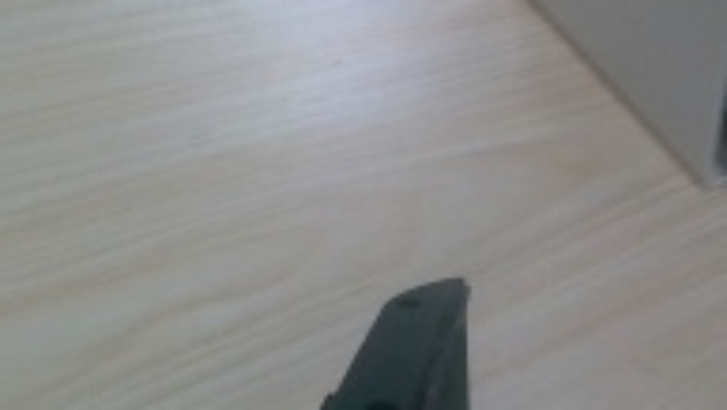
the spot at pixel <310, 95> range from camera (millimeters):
269
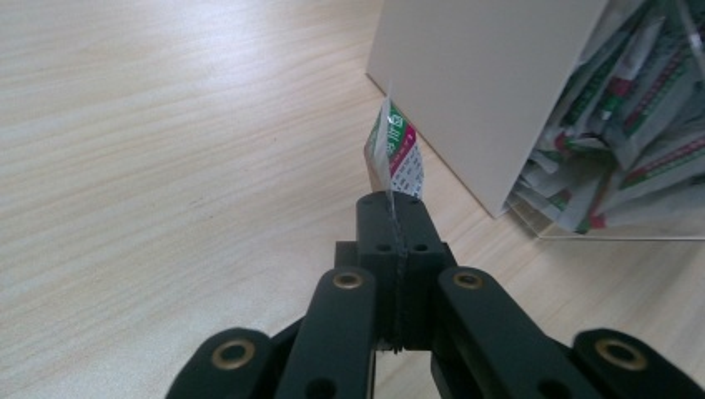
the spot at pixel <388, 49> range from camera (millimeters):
210
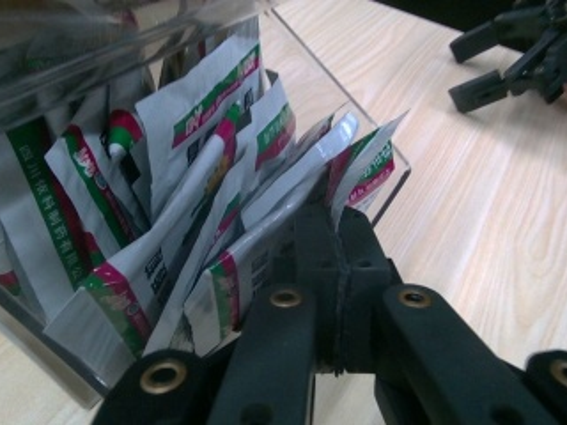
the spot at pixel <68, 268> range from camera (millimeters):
122
